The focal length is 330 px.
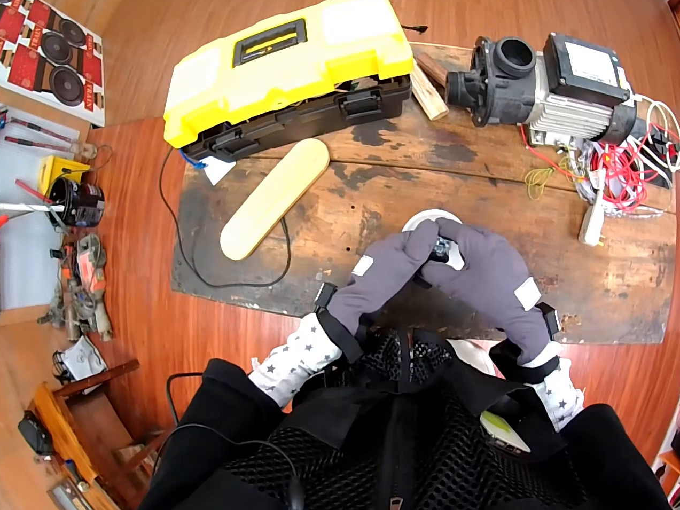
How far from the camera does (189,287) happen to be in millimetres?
672

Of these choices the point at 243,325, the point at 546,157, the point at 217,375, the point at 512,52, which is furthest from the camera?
the point at 243,325

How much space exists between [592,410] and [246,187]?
69.5 cm

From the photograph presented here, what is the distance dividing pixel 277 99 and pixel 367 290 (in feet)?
0.97

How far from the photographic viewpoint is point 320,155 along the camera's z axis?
1.970 feet

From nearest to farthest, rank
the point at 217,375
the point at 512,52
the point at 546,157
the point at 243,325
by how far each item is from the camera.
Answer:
1. the point at 217,375
2. the point at 512,52
3. the point at 546,157
4. the point at 243,325

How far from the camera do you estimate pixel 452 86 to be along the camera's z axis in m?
0.45

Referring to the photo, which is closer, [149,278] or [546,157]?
[546,157]

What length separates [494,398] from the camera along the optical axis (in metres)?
0.24

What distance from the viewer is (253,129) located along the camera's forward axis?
0.49 metres

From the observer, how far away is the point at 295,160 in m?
0.60

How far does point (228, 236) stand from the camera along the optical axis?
2.106ft

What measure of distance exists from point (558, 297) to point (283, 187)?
581 millimetres

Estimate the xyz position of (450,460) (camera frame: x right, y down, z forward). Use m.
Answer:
(0.076, 0.152, 0.195)

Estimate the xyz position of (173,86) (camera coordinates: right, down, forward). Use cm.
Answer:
(-29.2, -28.1, 45.4)

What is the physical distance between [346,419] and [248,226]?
0.46 meters

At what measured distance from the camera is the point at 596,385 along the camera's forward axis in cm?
123.1

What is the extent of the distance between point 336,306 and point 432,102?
16.45 inches

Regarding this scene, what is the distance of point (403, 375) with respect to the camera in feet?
1.27

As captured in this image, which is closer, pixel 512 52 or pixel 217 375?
pixel 217 375

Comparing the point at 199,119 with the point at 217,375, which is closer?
the point at 217,375

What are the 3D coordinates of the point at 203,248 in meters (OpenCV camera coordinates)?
(-0.295, -0.013, 0.664)

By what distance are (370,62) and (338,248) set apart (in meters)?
0.34
